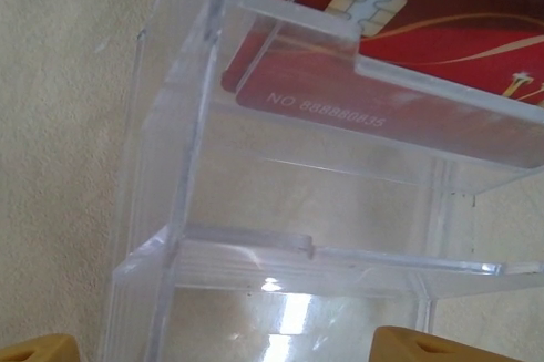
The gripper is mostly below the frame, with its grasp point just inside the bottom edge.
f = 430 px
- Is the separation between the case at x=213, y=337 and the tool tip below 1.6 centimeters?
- No
